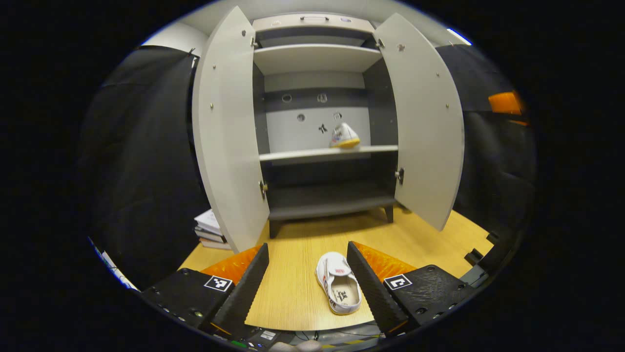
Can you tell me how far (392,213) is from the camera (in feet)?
1.669

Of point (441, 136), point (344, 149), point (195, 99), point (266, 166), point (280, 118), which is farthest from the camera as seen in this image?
point (280, 118)

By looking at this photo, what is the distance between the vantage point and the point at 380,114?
551mm

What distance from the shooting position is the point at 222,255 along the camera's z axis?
0.421 meters

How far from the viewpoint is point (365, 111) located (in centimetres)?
66.4

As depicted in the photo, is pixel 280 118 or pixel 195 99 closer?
pixel 195 99

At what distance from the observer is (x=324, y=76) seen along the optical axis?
593 mm

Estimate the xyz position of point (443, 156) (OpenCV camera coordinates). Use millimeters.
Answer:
(296, -54, 256)

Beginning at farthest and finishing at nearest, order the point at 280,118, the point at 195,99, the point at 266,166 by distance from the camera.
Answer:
the point at 280,118 > the point at 266,166 > the point at 195,99

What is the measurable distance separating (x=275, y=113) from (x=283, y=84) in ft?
0.543

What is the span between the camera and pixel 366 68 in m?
0.523

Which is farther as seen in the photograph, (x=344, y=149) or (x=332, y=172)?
(x=332, y=172)

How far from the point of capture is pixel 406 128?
38.2cm

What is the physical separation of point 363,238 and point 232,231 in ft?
1.313

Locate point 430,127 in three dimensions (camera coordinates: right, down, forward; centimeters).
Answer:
(29.0, -13.9, 28.1)

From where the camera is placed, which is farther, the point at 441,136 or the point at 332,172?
the point at 332,172

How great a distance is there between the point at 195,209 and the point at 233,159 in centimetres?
81.6

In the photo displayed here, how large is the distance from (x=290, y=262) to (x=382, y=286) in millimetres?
395

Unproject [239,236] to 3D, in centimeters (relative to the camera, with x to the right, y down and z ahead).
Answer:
(-13.7, 12.7, 25.3)

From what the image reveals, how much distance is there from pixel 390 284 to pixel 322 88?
774 millimetres

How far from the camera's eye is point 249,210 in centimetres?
32.6

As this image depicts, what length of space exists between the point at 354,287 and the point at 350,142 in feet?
1.366

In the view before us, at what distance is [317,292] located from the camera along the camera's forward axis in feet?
0.903
